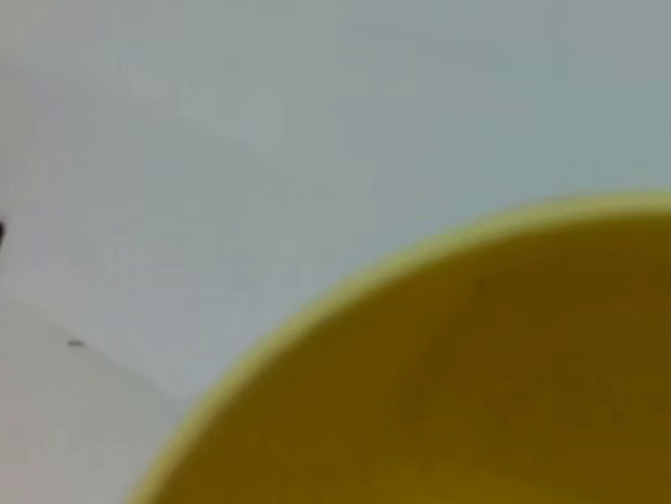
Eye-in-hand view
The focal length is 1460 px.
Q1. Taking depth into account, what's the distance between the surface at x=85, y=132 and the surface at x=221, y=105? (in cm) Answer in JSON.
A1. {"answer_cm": 6.6}

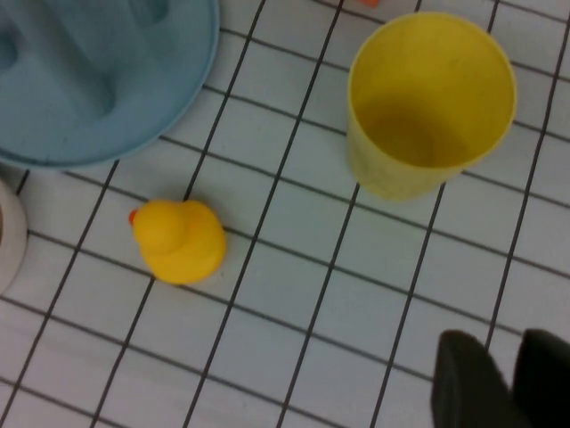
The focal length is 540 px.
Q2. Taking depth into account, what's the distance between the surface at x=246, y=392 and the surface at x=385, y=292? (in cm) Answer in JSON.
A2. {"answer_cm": 9.8}

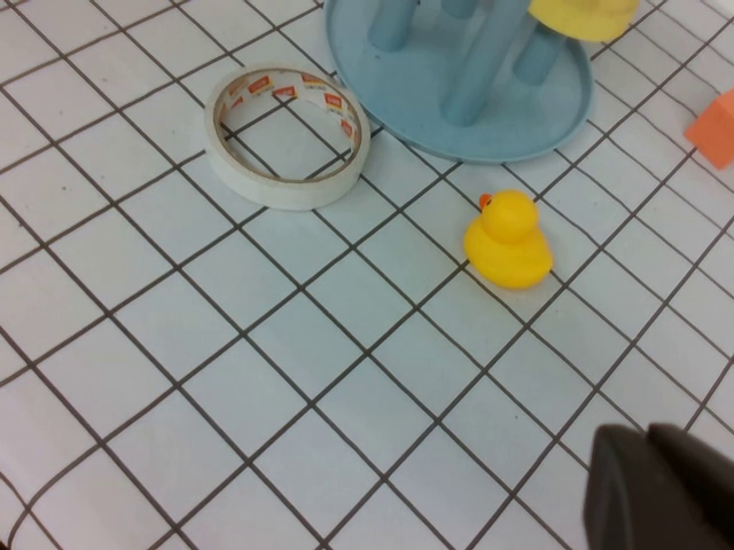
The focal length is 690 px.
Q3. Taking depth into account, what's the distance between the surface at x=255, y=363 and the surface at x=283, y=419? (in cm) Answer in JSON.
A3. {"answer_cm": 3.0}

